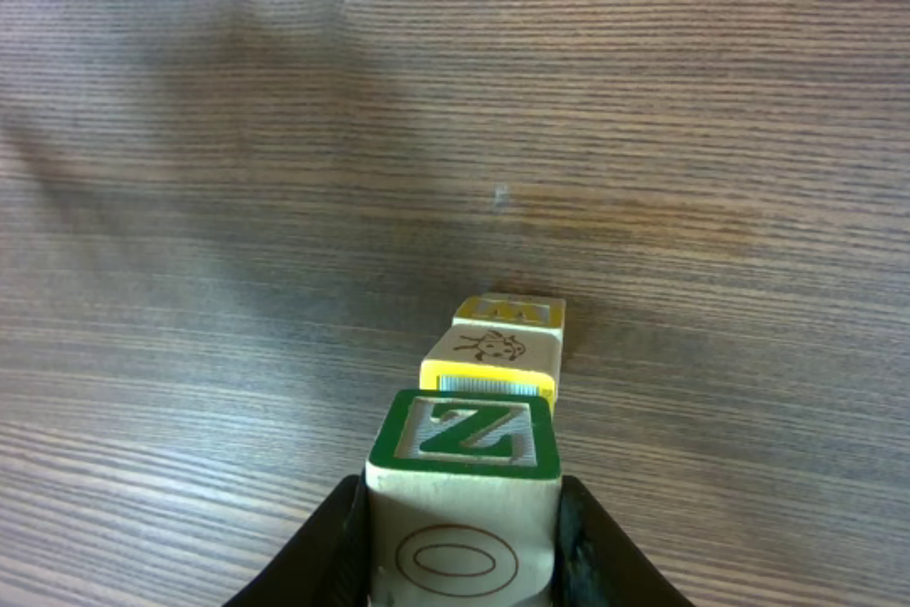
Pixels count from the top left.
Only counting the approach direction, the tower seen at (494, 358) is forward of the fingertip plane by 0.034 m.
